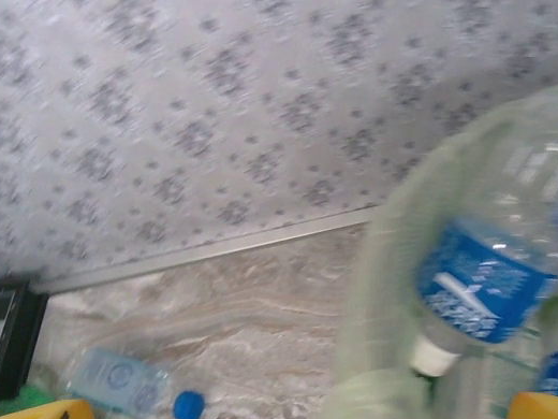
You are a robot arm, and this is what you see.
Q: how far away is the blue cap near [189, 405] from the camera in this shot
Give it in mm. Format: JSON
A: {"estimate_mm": 426}
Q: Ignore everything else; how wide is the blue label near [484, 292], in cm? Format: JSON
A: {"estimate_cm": 5.7}
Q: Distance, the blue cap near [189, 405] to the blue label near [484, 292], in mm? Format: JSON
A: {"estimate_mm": 326}
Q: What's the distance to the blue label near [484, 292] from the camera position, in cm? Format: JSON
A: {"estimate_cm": 20.8}
